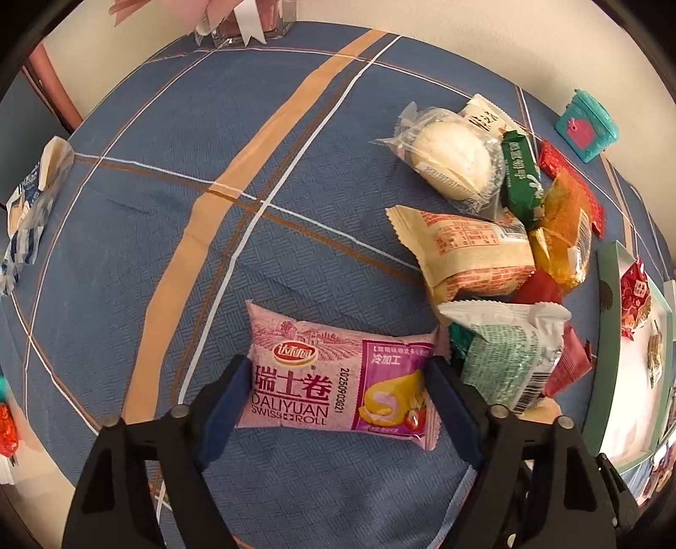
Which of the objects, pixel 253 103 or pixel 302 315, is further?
pixel 253 103

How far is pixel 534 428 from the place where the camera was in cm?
5.6

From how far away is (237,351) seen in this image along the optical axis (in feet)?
0.43

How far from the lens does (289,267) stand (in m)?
0.14

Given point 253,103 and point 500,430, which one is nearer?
point 500,430

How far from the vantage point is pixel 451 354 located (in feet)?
0.36

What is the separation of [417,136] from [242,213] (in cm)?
11.9

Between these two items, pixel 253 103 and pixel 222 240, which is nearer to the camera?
pixel 222 240

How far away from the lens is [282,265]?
14.5 cm

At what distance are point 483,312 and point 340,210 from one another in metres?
0.10

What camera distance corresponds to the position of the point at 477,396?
7.5cm

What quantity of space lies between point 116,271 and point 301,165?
0.512ft

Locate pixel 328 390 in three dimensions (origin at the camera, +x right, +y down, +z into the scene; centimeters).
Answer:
(-0.3, 3.9, 9.8)

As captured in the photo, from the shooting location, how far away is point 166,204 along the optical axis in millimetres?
152

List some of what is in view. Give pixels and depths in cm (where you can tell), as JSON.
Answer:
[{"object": "mint-rimmed tray", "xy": [609, 296]}, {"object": "blue plaid bench", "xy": [169, 190], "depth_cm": 15.5}, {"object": "pink Swiss roll packet", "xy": [338, 376], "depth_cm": 9.9}]

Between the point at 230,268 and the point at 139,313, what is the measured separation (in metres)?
0.07

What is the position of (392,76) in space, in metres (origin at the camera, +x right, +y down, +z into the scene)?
(0.058, -0.224, 0.198)

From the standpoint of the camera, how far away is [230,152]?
0.17 metres
